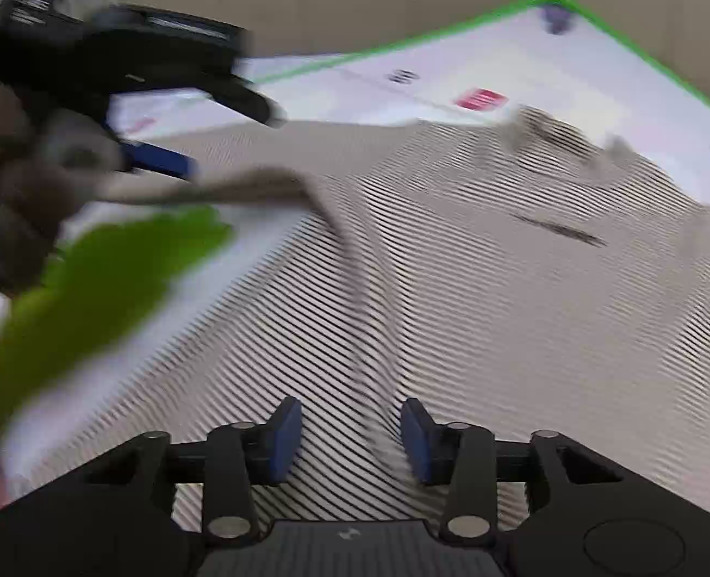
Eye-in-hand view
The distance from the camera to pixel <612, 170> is 253 millimeters.
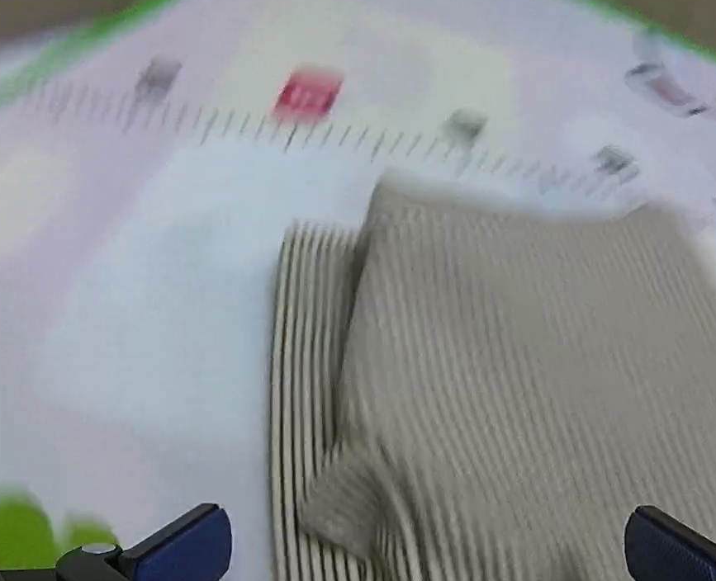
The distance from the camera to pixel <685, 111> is 468 millimeters.
